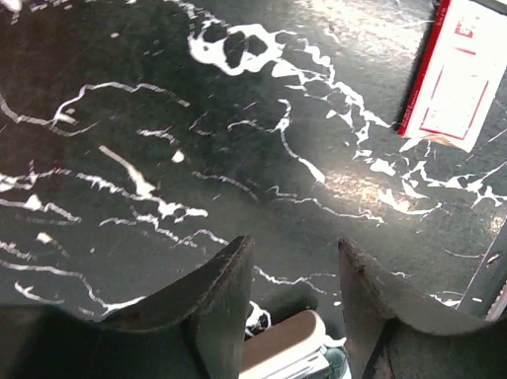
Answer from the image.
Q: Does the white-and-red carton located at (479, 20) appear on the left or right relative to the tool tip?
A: right
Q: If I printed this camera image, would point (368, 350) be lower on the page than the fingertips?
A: yes
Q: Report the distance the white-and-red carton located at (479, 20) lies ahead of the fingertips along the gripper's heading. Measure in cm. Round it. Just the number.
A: 10
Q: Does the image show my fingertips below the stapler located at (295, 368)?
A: no
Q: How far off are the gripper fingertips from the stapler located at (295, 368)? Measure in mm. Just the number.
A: 118
